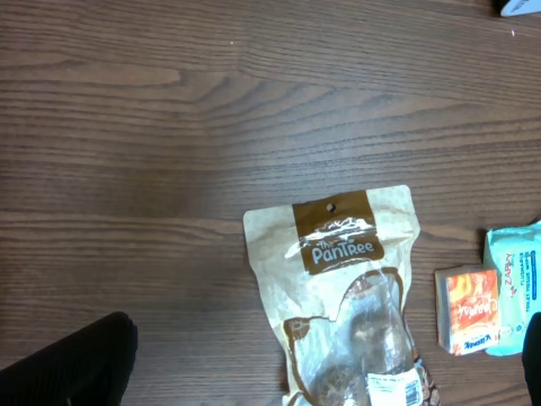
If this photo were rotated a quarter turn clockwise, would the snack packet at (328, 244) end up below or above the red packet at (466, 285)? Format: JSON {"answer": "above"}
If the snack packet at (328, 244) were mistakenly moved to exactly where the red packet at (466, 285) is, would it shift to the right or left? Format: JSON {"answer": "right"}
